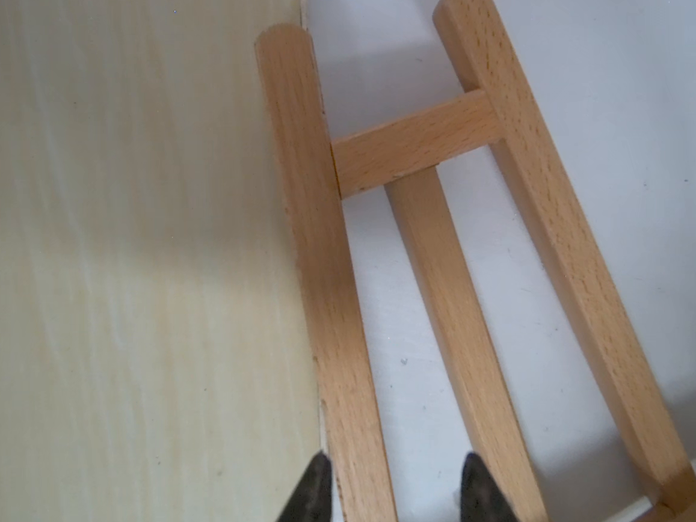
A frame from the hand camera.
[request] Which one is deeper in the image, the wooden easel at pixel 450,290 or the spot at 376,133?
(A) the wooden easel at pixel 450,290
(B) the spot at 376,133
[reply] (A)
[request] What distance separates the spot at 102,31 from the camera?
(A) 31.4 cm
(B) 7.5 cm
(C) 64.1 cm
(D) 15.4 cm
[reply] (D)
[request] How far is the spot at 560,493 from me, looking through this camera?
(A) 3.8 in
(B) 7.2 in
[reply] (B)
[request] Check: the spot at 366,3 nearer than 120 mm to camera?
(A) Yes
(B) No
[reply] (B)
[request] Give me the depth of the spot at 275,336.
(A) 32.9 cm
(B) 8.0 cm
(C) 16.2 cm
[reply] (C)
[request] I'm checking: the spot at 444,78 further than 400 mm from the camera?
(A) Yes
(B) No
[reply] (B)
